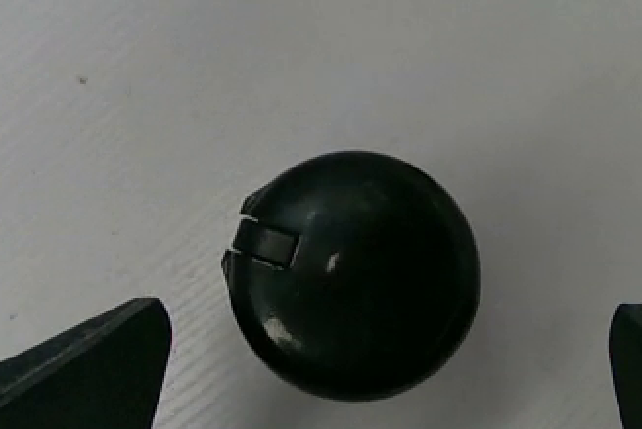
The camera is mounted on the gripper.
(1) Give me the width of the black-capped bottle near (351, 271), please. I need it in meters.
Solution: 0.039
